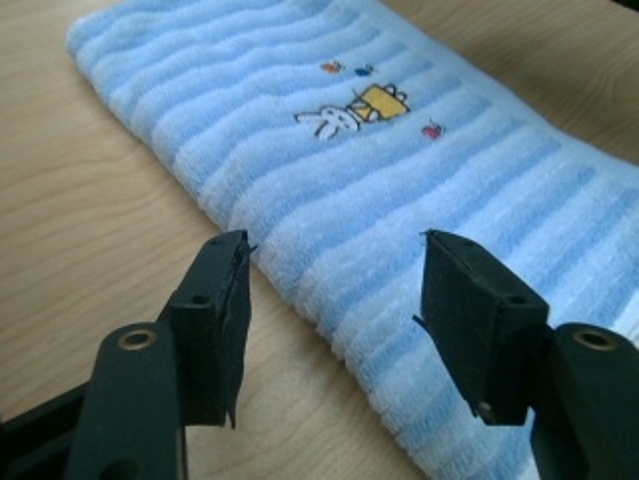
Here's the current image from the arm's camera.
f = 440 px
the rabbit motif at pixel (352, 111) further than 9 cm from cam Yep
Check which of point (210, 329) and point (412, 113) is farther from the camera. My answer is point (412, 113).
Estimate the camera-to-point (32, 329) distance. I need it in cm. The depth is 13.3 cm.
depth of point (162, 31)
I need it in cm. Somewhere near 20.9 cm.
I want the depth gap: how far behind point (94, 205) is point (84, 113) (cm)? It's 3.0 cm deeper.
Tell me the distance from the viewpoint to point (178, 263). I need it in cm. Close to 15.4 cm.
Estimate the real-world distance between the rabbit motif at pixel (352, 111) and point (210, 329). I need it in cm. It comes to 14.8 cm.
